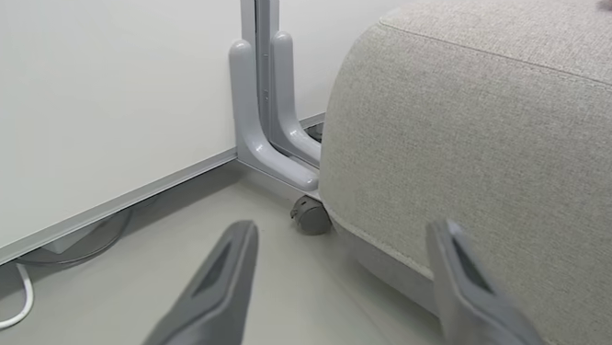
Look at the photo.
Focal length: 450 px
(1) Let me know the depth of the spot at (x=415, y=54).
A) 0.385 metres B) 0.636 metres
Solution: A)
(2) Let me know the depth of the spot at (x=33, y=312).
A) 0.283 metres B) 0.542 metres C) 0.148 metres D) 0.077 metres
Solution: B)
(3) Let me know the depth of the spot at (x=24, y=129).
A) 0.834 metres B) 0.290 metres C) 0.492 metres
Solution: C)
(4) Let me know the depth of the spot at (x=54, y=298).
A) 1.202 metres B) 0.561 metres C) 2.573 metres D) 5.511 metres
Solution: B)
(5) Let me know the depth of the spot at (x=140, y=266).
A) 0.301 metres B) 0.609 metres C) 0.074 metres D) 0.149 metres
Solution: B)
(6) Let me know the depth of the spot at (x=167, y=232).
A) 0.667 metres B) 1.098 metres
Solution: A)
